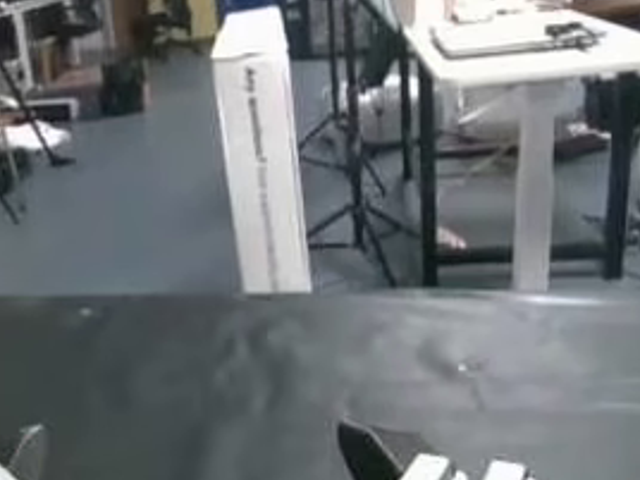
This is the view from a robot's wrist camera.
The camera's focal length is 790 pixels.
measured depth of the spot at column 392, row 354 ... 0.53m
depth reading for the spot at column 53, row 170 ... 3.99m
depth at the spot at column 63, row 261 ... 2.86m
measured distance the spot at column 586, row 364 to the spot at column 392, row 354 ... 0.11m
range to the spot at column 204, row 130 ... 4.48m
